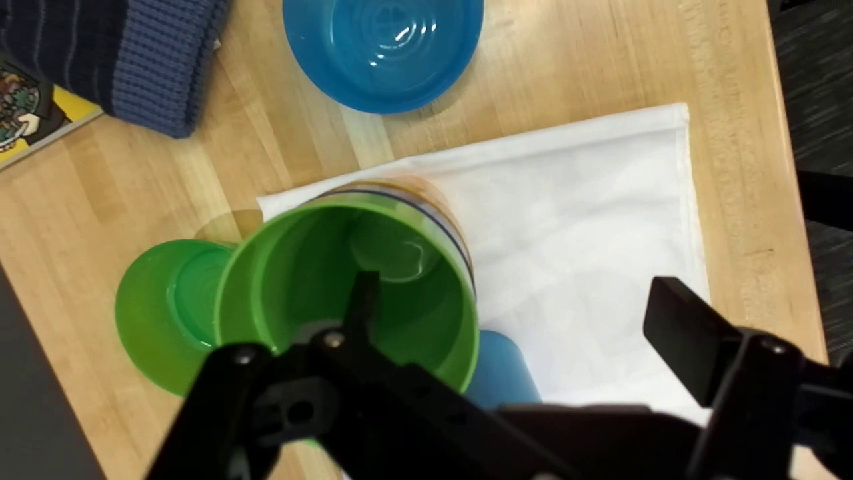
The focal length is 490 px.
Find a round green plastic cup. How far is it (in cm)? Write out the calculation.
Pixel: (170, 281)
Opposite edges: (154, 382), (180, 240)
Size in the image = √((180 − 154)² + (382 − 240)²) = 144 px
Physical size ≈ 10.6 cm
Distance = focal length × physical size ÷ size in the image = 490 × 10.6 ÷ 144 = 36.1 cm
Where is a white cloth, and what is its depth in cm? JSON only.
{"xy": [570, 195], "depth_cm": 34.8}
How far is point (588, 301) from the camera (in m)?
0.366
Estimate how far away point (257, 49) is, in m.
0.355
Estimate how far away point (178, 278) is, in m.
0.386
